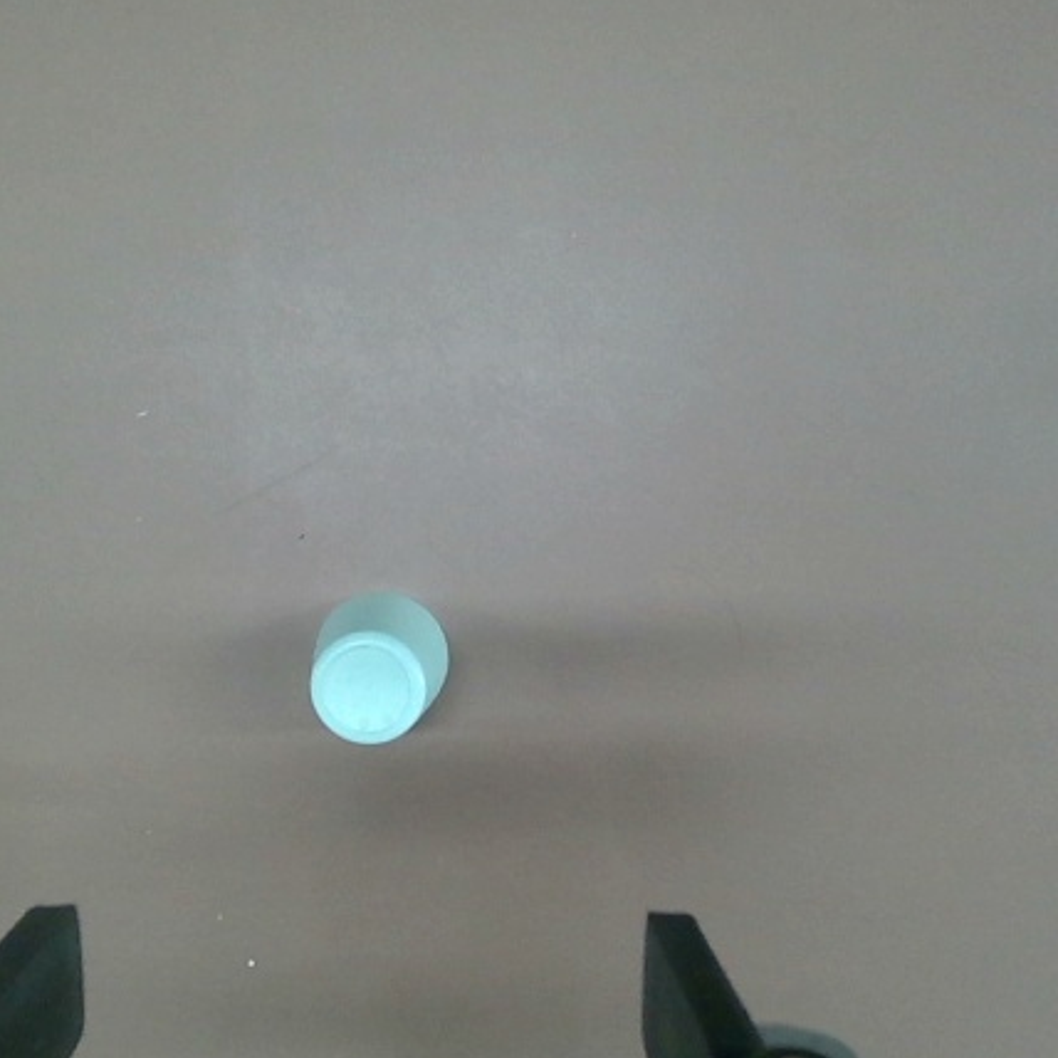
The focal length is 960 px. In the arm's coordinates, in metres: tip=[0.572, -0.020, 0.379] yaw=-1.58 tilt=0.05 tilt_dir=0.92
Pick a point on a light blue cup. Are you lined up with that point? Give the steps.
Light blue cup: at (376, 676)
Where the gripper would land: (435, 639)
Error right in the image ~ -0.027 m
Error up in the image ~ -0.008 m
Image right, in the arm's axes = (cos(yaw), sin(yaw)) = (cos(-1.58), sin(-1.58)) = (-0.009, -1.000)
Image up, in the arm's axes = (-sin(yaw), cos(yaw)) = (1.000, -0.009)
Move = error right * image right + error up * image up = -0.027 * (-0.009, -1.000) + (-0.008) * (1.000, -0.009) = (-0.008, 0.027) m
Target = tip + move = (0.572, -0.020) + (-0.008, 0.027) = (0.564, 0.007) m
Length of the move = sqrt((-0.008)**2 + 0.027**2) = 0.028 m
Lined up (within 0.02 m)? 0.028 >= 0.02, so no
